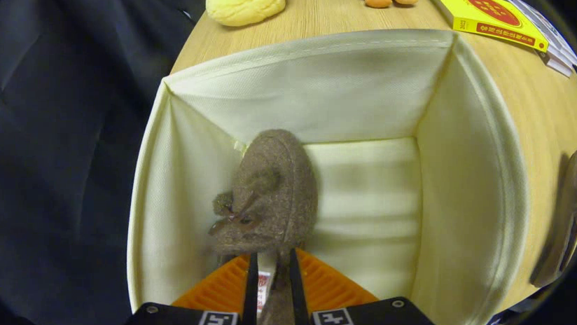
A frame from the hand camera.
Query: distance from camera to the shoe? Answer in a sentence.
Result: The range from the camera to the shoe is 17.7 cm.
Query: depth from camera for the spot at column 286, row 110
Answer in a sentence.
Result: The picture puts the spot at column 286, row 110 at a depth of 17.9 cm.
